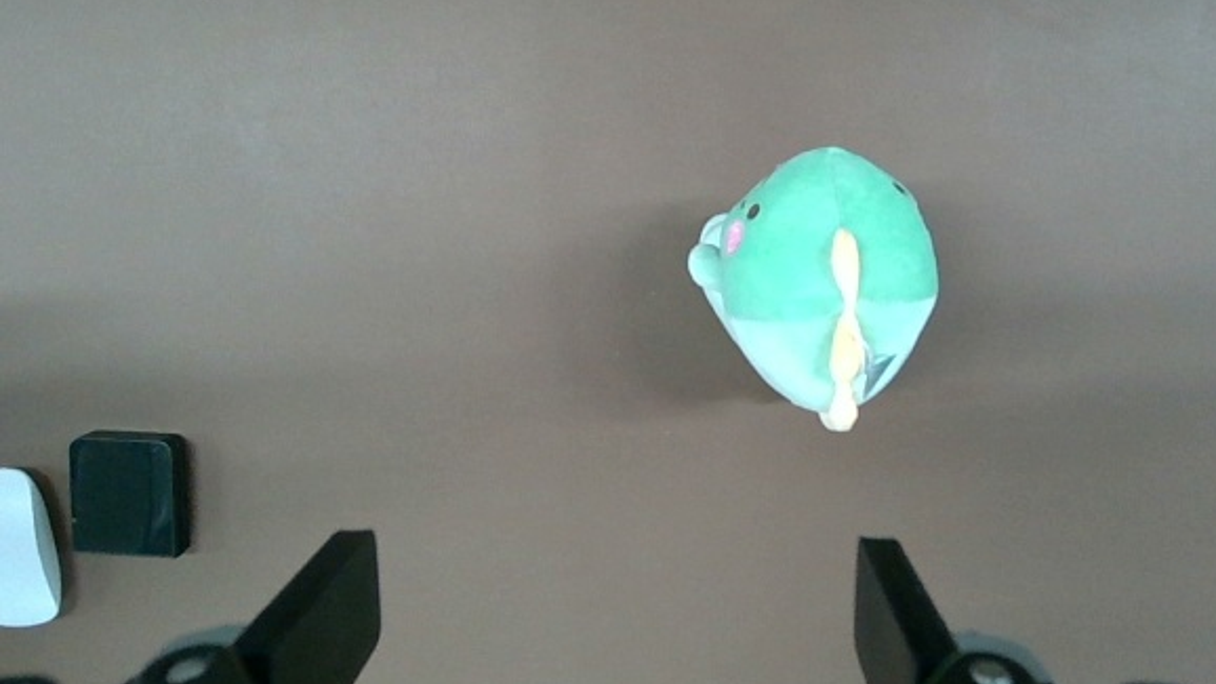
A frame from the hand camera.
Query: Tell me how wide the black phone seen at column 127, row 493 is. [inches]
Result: approx. 3 inches
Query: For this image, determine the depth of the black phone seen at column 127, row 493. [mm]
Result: approx. 552 millimeters
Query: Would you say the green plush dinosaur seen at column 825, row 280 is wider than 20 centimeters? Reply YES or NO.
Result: NO
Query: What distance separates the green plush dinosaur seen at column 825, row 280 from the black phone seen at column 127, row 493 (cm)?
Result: approx. 51 centimeters
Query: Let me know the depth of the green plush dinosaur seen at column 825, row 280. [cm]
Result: approx. 36 centimeters
